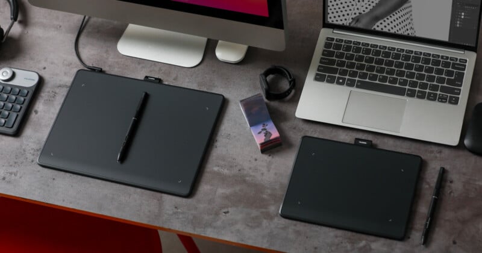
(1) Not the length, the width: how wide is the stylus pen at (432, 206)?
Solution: about 0.01 meters
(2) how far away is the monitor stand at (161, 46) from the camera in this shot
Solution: about 1.75 meters
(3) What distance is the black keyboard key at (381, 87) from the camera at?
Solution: about 1.63 meters
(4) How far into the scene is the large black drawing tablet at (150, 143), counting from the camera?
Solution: about 1.63 meters
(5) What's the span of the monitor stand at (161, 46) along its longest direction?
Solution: about 0.17 meters
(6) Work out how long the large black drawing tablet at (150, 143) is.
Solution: about 0.30 meters
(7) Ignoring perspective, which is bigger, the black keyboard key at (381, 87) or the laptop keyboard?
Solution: the laptop keyboard
